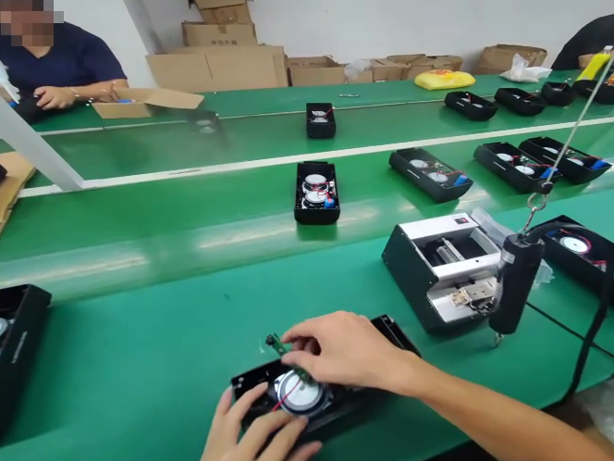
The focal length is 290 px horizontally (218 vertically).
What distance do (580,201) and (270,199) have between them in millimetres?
838

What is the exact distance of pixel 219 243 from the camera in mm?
620

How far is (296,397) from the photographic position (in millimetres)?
381

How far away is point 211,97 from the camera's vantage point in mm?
1190

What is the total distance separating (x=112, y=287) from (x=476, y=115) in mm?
1334

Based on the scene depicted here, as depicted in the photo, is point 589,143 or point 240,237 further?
point 589,143

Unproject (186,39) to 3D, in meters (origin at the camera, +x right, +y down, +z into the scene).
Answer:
(-0.869, -1.825, 2.019)

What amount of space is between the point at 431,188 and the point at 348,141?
430 mm

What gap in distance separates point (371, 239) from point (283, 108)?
2.596 feet

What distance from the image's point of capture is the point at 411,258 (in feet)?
1.381

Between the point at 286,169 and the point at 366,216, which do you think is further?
the point at 286,169

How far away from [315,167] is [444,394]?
608 millimetres

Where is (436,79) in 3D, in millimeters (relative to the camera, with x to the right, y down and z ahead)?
(607, -938, 1234)

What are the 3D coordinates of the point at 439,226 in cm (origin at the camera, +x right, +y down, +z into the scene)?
(20.5, -0.8, 43.4)

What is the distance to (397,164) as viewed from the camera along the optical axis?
2.449 ft

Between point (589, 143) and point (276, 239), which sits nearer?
point (276, 239)

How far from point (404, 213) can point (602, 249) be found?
383mm

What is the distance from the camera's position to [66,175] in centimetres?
74.4

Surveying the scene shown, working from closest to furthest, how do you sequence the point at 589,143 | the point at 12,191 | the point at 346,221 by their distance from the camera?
the point at 346,221, the point at 12,191, the point at 589,143

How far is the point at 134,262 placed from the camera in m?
0.590

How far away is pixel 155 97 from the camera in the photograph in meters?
1.095

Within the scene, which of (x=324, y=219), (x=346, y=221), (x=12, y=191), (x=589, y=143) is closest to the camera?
(x=324, y=219)

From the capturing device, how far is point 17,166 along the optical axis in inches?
32.84
